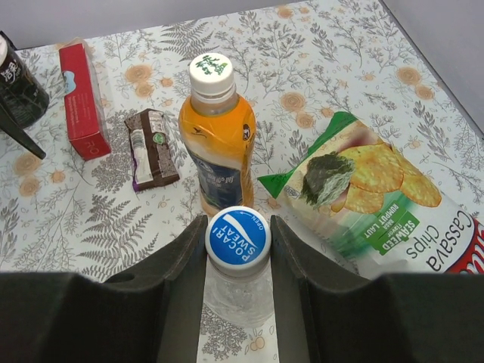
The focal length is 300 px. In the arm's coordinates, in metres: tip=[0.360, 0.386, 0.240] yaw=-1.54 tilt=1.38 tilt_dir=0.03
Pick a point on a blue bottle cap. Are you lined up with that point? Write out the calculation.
Blue bottle cap: pixel (237, 234)
Spot straight below the gripper: (239, 222)
Error right in the image ~ 0.001 m
Error up in the image ~ -0.013 m
Image right, in the arm's axes = (cos(yaw), sin(yaw)) = (cos(-1.54), sin(-1.54)) = (0.031, -1.000)
Image up, in the arm's axes = (-sin(yaw), cos(yaw)) = (1.000, 0.031)
Move = error right * image right + error up * image up = 0.001 * (0.031, -1.000) + (-0.013) * (1.000, 0.031) = (-0.013, -0.001) m
New position = tip + move = (0.360, 0.386) + (-0.013, -0.001) = (0.347, 0.385) m
Distance to move = sqrt((-0.013)**2 + (-0.001)**2) = 0.013 m
Lined up (within 0.02 m)? 0.013 < 0.02, so yes
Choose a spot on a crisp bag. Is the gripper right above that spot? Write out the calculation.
Crisp bag: pixel (353, 190)
Spot straight below the gripper: (239, 222)
Error right in the image ~ 0.106 m
Error up in the image ~ 0.078 m
Image right, in the arm's axes = (cos(yaw), sin(yaw)) = (cos(-1.54), sin(-1.54)) = (0.031, -1.000)
Image up, in the arm's axes = (-sin(yaw), cos(yaw)) = (1.000, 0.031)
Move = error right * image right + error up * image up = 0.106 * (0.031, -1.000) + 0.078 * (1.000, 0.031) = (0.081, -0.104) m
New position = tip + move = (0.360, 0.386) + (0.081, -0.104) = (0.441, 0.282) m
Distance to move = sqrt(0.081**2 + (-0.104)**2) = 0.132 m
Lined up (within 0.02 m)? 0.132 >= 0.02, so no
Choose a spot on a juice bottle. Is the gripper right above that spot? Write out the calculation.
Juice bottle: pixel (217, 120)
Spot straight below the gripper: (239, 222)
Error right in the image ~ -0.016 m
Error up in the image ~ 0.090 m
Image right, in the arm's axes = (cos(yaw), sin(yaw)) = (cos(-1.54), sin(-1.54)) = (0.031, -1.000)
Image up, in the arm's axes = (-sin(yaw), cos(yaw)) = (1.000, 0.031)
Move = error right * image right + error up * image up = -0.016 * (0.031, -1.000) + 0.090 * (1.000, 0.031) = (0.090, 0.019) m
New position = tip + move = (0.360, 0.386) + (0.090, 0.019) = (0.450, 0.405) m
Distance to move = sqrt(0.090**2 + 0.019**2) = 0.092 m
Lined up (within 0.02 m)? 0.092 >= 0.02, so no
